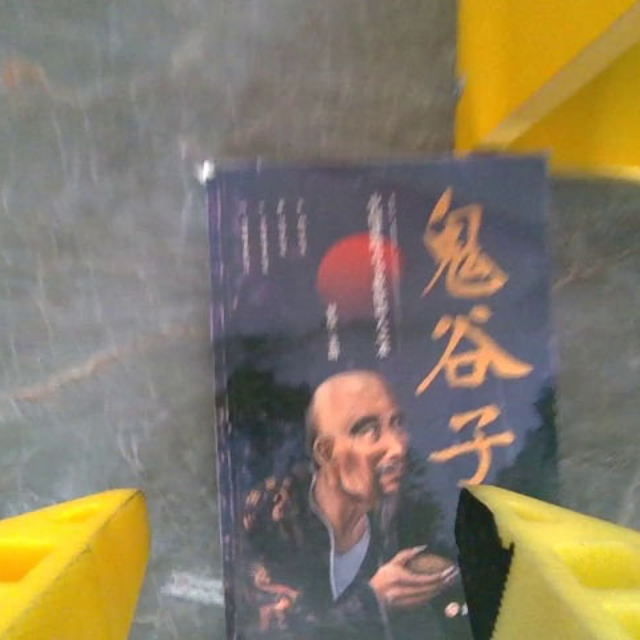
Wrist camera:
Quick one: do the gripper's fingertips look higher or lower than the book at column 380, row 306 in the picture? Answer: lower
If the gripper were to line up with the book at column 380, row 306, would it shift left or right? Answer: right
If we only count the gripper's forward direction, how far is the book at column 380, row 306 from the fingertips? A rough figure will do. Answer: 14 cm
